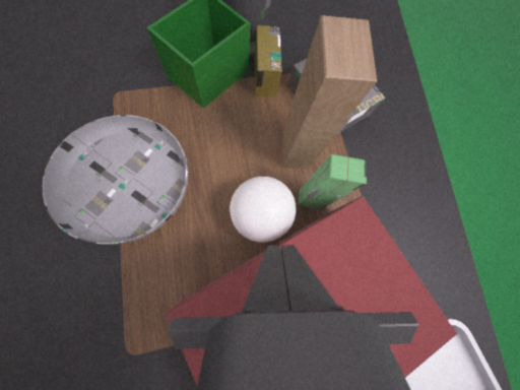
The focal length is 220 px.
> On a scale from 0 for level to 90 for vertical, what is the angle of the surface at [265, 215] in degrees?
~22°.
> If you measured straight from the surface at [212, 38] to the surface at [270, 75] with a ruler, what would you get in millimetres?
~98 mm.
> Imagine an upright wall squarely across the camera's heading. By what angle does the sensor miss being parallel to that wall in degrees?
~74°.
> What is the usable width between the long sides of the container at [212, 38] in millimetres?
~53 mm.
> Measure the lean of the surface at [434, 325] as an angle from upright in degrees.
~90°.
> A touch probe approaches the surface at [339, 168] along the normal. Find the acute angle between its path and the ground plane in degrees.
~90°.
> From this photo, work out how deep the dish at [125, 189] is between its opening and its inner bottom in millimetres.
~17 mm.
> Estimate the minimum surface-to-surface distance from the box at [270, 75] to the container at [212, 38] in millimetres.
~8 mm.
